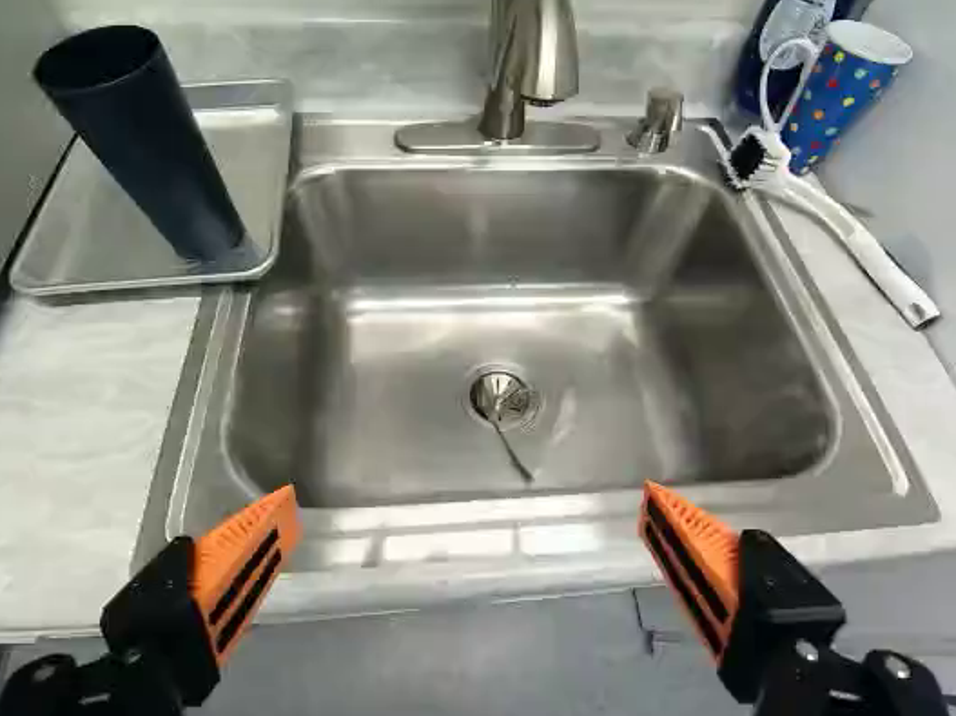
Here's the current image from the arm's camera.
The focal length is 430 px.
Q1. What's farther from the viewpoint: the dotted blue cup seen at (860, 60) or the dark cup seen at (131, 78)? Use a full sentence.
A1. Of the two, the dotted blue cup seen at (860, 60) and the dark cup seen at (131, 78), the farther is the dotted blue cup.

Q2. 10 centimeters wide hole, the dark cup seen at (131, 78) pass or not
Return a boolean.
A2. true

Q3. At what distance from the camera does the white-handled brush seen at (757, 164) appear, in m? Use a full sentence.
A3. The range from the camera to the white-handled brush seen at (757, 164) is 0.491 meters.

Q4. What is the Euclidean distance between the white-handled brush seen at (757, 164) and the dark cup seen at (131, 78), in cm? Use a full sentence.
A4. The distance separating the white-handled brush seen at (757, 164) and the dark cup seen at (131, 78) is roughly 59.7 centimeters.

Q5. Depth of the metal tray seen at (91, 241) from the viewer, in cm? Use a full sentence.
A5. Along the camera's viewing axis, the metal tray seen at (91, 241) is 43.7 centimeters out.

